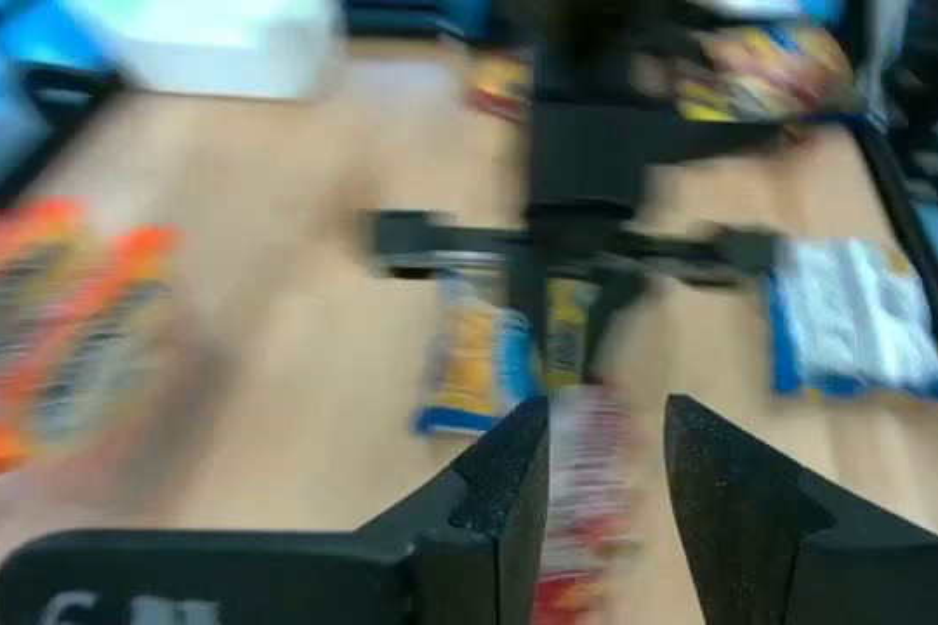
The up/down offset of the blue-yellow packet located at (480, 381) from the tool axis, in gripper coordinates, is 9.2 centimeters down.
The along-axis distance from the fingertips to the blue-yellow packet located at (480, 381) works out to 20.2 centimeters.
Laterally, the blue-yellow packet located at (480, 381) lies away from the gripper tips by 5.3 centimeters to the left.
